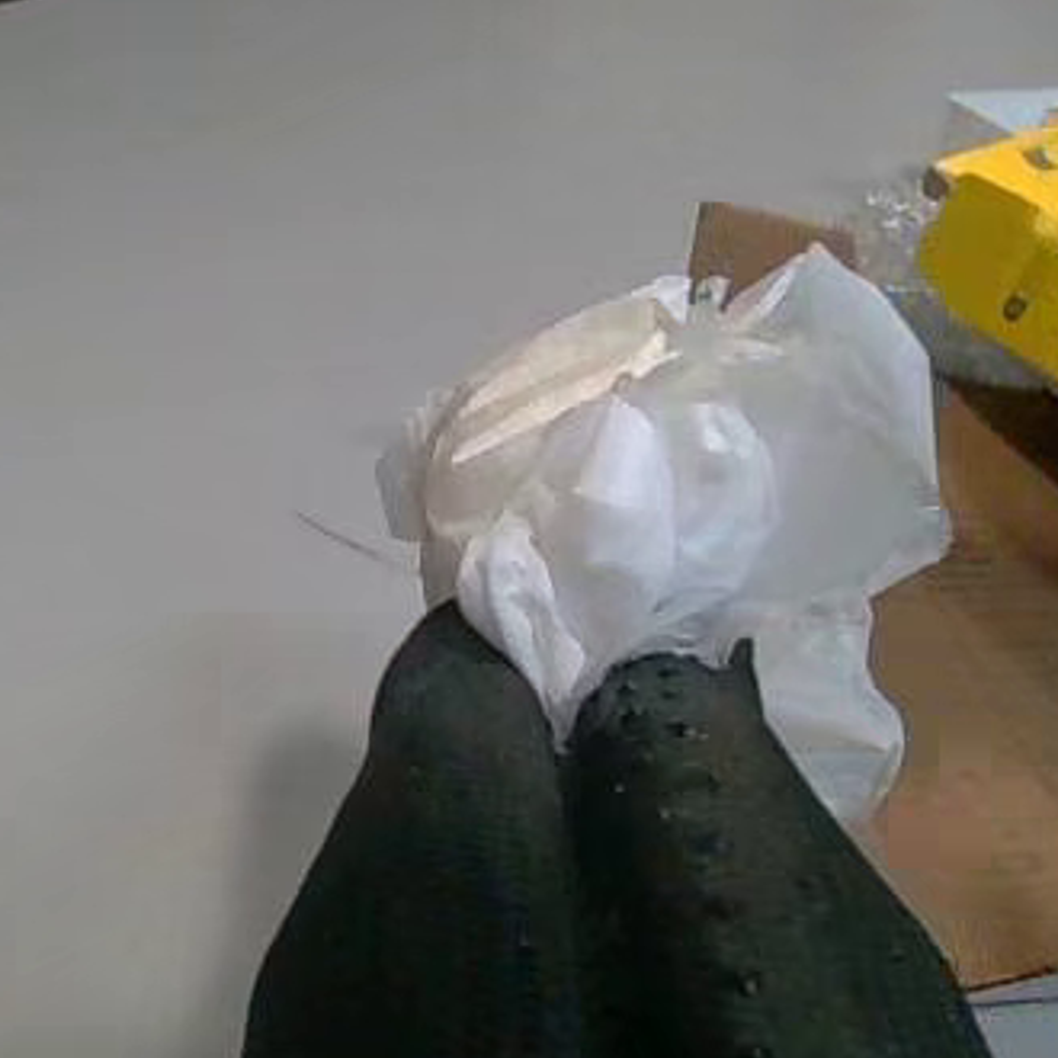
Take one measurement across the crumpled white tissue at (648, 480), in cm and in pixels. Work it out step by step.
Actual size ≈ 4.6 cm
Edges: (418, 411), (931, 565)
Size in pixels = sqrt((931 - 418)^2 + (565 - 411)^2) = 536 px
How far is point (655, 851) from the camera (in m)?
0.066
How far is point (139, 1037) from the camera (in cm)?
18.1
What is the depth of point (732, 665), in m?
0.088
